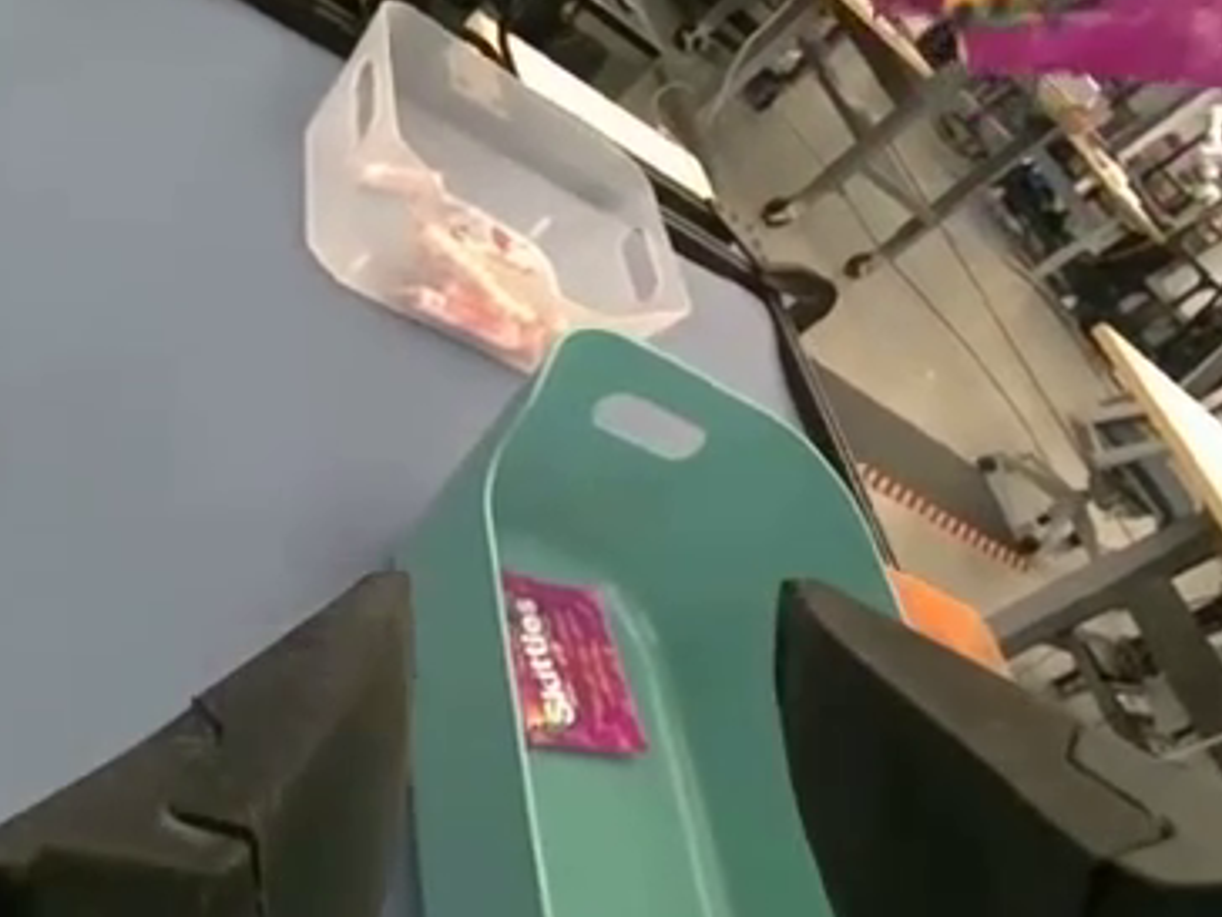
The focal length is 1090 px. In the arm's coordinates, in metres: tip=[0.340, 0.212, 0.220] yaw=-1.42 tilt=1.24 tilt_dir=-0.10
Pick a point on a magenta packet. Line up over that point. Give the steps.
Magenta packet: at (569, 663)
Going straight down, the gripper lands: below the image
Offset right in the image ≈ 0.187 m
Offset up in the image ≈ 0.196 m
Image right, in the arm's axes = (cos(yaw), sin(yaw)) = (cos(-1.42), sin(-1.42)) = (0.150, -0.989)
Image up, in the arm's axes = (-sin(yaw), cos(yaw)) = (0.989, 0.150)
Move = offset right × image right + offset up × image up = 0.187 × (0.150, -0.989) + 0.196 × (0.989, 0.150) = (0.222, -0.156) m
Goal = tip + move = (0.340, 0.212) + (0.222, -0.156) = (0.562, 0.056) m
Length of the move = √(0.222² + (-0.156)²) = 0.271 m
Lined up to begin with (within 0.02 m)? 0.271 ≥ 0.02, so no
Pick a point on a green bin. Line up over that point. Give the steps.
Green bin: at (626, 908)
Going straight down, the gripper lands: below the image
Offset right in the image ≈ 0.216 m
Offset up in the image ≈ 0.103 m
Image right, in the arm's axes = (cos(yaw), sin(yaw)) = (cos(-1.42), sin(-1.42)) = (0.150, -0.989)
Image up, in the arm's axes = (-sin(yaw), cos(yaw)) = (0.989, 0.150)
Move = offset right × image right + offset up × image up = 0.216 × (0.150, -0.989) + 0.103 × (0.989, 0.150) = (0.134, -0.198) m
Goal = tip + move = (0.340, 0.212) + (0.134, -0.198) = (0.474, 0.014) m
Length of the move = √(0.134² + (-0.198)²) = 0.239 m
Lined up to begin with (within 0.02 m)? 0.239 ≥ 0.02, so no
